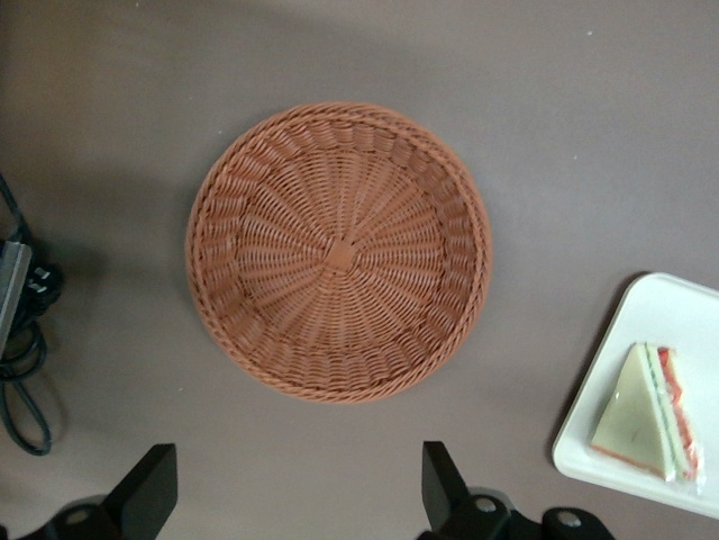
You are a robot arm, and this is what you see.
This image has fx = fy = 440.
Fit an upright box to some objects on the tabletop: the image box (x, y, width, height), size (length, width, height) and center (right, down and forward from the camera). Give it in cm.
- round brown wicker basket: [186, 102, 306, 300]; [28.2, 27.9, 5.9]; [-2.0, -1.2, 44.2] cm

